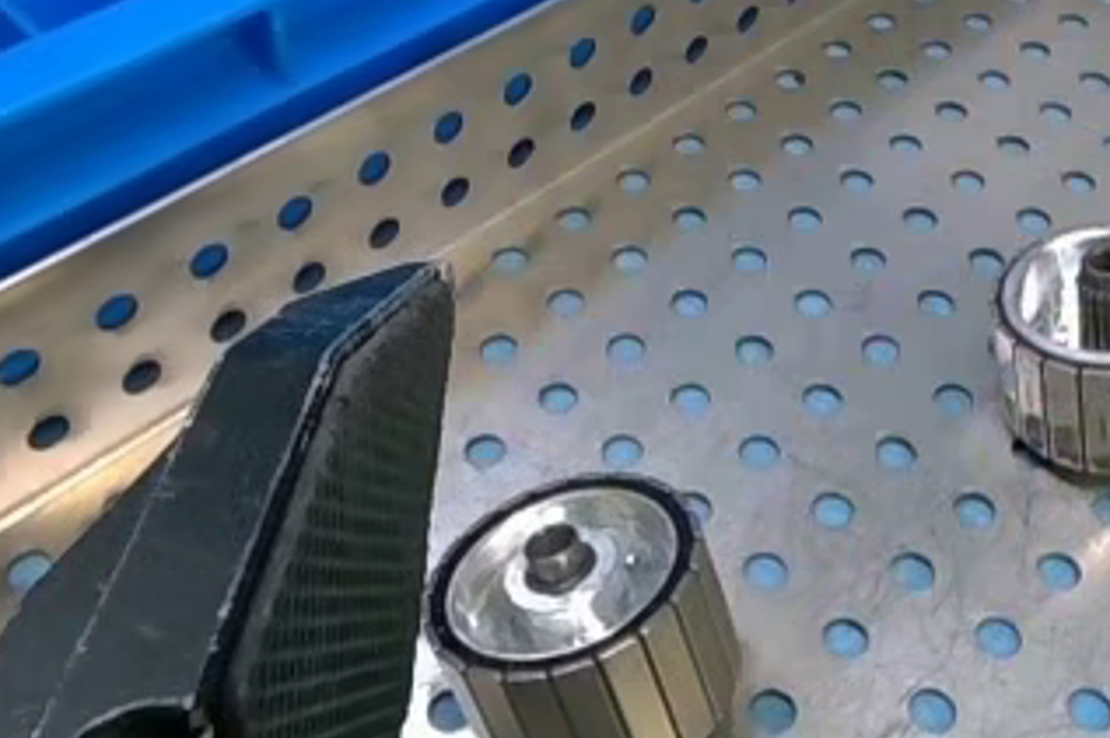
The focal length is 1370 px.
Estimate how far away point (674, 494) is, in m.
0.175
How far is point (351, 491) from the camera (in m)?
0.076
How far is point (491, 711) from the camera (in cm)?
16.1
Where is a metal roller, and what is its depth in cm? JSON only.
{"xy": [583, 631], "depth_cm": 16.0}
